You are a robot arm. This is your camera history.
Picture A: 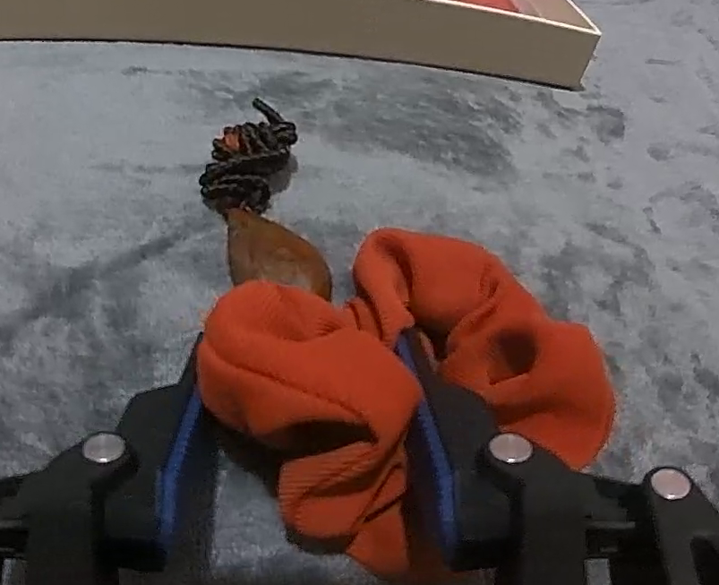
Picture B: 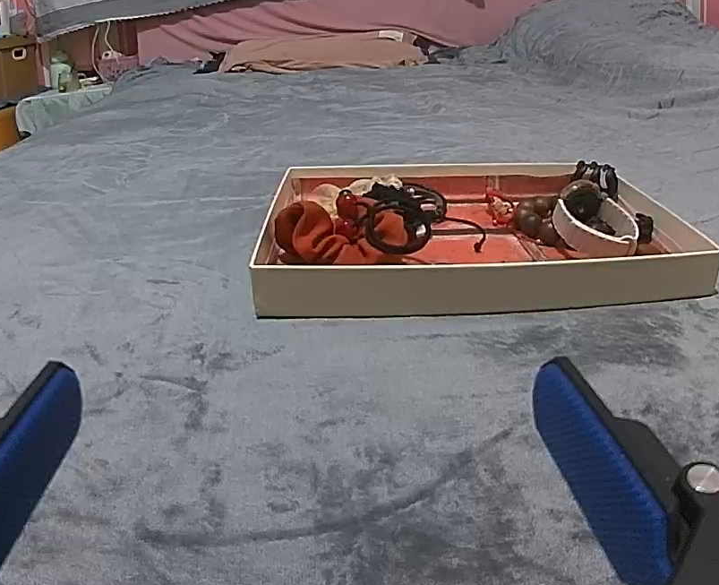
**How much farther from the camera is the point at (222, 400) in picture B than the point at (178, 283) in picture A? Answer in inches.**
5.2 inches.

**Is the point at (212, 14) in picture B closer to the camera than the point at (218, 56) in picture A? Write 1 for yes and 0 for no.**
0

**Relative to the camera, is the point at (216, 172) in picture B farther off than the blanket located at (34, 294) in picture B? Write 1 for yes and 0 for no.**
1

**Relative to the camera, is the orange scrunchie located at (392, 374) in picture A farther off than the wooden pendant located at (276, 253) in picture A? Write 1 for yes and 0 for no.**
0

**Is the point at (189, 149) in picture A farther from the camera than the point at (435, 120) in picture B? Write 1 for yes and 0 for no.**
0

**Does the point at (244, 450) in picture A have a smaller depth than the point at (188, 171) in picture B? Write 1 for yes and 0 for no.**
1

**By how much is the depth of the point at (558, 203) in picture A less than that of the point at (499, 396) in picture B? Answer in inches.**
2.7 inches.

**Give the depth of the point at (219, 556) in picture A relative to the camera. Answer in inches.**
Around 4.2 inches.

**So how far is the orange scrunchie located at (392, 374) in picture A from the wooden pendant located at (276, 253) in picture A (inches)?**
Around 2.4 inches.

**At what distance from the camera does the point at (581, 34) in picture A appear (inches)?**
Around 9.2 inches.

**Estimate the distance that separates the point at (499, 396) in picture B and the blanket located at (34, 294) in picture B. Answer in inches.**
Around 13.0 inches.

